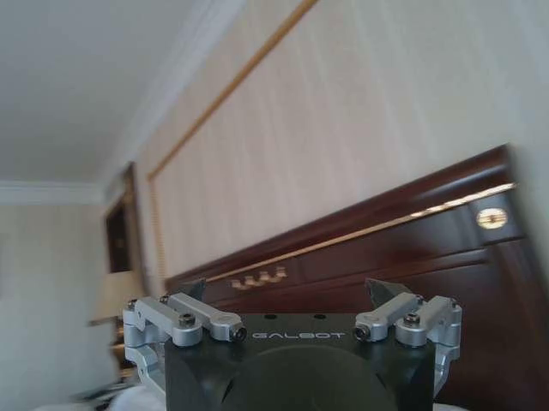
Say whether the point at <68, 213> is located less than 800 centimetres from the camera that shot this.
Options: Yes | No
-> Yes
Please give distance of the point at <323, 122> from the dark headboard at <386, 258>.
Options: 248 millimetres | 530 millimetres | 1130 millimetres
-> 530 millimetres
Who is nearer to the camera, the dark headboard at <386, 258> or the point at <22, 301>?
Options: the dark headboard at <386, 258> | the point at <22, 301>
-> the dark headboard at <386, 258>
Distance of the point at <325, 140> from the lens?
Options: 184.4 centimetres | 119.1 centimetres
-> 119.1 centimetres
